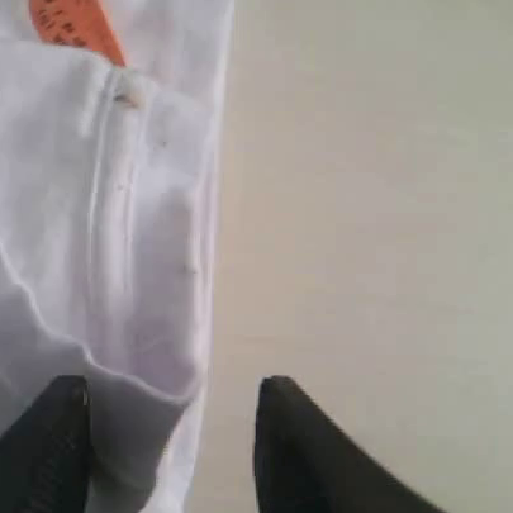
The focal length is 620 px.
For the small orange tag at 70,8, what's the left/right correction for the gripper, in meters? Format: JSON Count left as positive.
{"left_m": 0.026}
